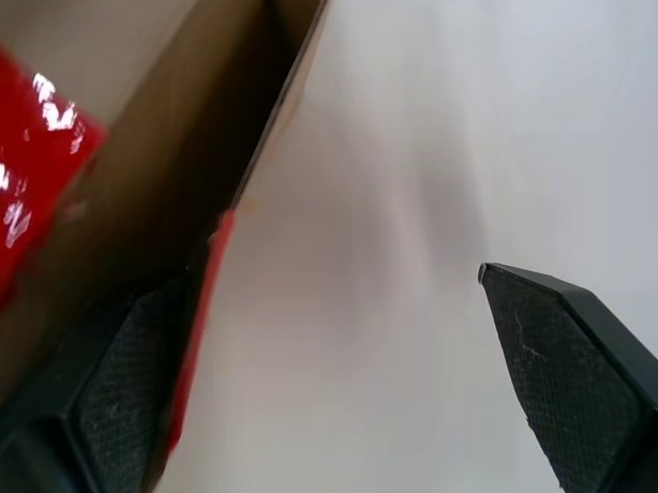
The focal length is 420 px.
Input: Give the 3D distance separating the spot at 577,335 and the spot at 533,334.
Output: 1.3 centimeters
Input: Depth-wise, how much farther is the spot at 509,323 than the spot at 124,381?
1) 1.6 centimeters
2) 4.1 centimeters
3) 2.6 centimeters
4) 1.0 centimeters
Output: 3) 2.6 centimeters
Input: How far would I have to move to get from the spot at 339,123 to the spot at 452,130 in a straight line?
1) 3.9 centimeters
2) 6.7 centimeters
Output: 1) 3.9 centimeters
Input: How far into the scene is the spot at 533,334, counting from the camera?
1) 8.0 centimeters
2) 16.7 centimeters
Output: 1) 8.0 centimeters
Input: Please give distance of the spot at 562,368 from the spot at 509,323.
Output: 1.9 centimeters
